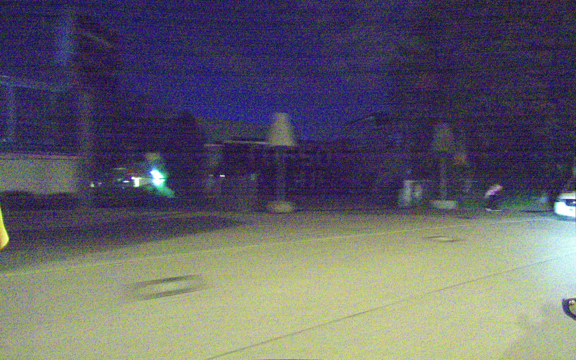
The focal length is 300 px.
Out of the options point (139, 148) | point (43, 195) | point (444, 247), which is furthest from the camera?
point (139, 148)

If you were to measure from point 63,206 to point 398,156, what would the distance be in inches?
1066

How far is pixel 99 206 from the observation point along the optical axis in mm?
15088

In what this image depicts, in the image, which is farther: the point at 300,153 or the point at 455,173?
the point at 300,153

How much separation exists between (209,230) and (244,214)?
4.90 m

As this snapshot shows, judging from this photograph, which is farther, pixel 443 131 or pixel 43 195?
pixel 443 131

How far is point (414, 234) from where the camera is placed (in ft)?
29.2

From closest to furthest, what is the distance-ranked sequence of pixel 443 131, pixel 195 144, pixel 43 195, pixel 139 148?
1. pixel 43 195
2. pixel 443 131
3. pixel 139 148
4. pixel 195 144

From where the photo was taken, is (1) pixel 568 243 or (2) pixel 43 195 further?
(2) pixel 43 195

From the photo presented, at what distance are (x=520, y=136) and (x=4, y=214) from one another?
31.3m

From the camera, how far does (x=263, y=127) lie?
74183mm

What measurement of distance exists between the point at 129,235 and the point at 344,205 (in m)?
15.4

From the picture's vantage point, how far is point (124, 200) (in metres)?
16.3

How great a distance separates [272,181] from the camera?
142 feet

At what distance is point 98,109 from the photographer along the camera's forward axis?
18548 millimetres

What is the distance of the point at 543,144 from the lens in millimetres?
19274

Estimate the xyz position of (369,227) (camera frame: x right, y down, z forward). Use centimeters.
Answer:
(263, 145, 976)

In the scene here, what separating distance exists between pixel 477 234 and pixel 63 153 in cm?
1977

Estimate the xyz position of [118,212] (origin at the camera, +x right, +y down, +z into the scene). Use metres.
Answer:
(-8.09, 1.38, 13.87)

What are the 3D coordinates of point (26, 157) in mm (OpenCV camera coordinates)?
(-13854, -1263, 15499)

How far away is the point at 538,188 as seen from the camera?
2123 centimetres

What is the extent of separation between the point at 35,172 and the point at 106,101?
524 cm

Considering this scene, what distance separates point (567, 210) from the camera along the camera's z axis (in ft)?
45.5
